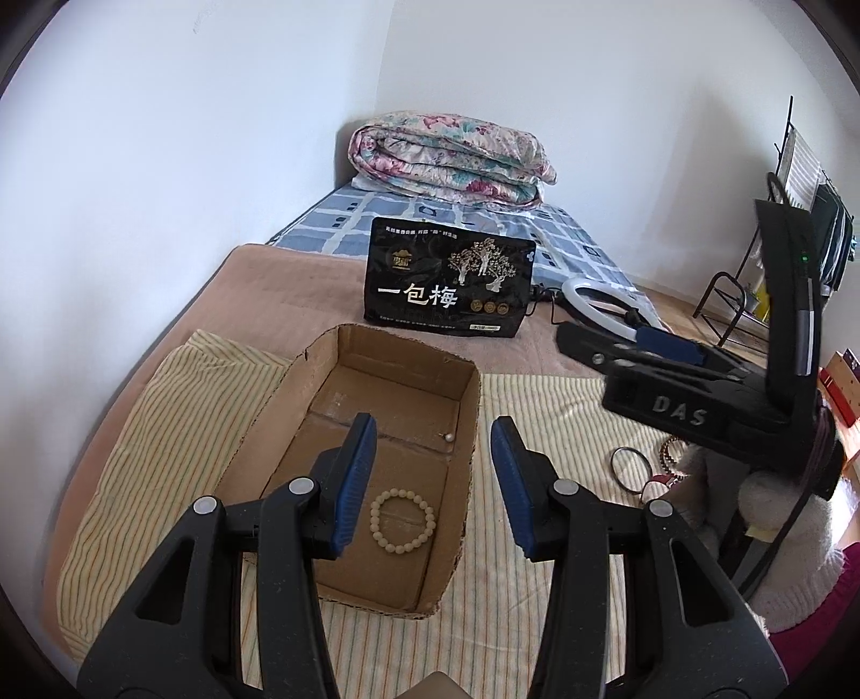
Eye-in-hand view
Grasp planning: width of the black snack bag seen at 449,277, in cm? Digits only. 15.1
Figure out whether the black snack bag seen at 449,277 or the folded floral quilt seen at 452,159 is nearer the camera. black snack bag
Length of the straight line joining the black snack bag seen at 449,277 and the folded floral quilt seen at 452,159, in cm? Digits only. 79.2
